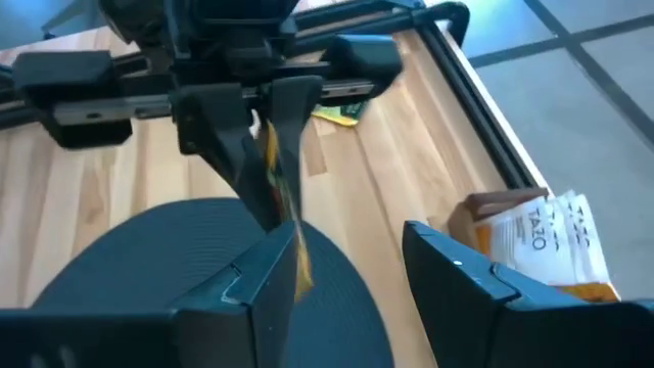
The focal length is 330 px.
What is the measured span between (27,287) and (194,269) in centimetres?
18.9

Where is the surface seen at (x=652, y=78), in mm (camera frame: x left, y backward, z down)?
(-1373, -1382, -437)

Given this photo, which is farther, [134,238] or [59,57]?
[134,238]

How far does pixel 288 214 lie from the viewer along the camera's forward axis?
15.5cm

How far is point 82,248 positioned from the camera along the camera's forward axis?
14.71 inches

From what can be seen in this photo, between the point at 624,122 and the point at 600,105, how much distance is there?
105mm

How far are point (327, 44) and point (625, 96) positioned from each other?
59.60 inches

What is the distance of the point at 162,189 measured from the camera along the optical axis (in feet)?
1.314

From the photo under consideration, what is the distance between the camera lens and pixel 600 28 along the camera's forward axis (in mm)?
1533

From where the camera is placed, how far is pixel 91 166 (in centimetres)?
42.8

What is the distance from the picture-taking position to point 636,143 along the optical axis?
1255 millimetres

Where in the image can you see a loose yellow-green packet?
[336,110]

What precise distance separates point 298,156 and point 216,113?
1.70 inches

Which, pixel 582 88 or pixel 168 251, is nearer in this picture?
pixel 168 251

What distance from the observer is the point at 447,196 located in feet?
1.187

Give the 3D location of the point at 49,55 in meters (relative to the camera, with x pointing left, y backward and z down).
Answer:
(0.109, -0.130, -0.050)

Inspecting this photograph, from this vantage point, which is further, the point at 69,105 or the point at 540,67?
the point at 540,67

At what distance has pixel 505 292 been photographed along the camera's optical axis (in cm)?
6.2
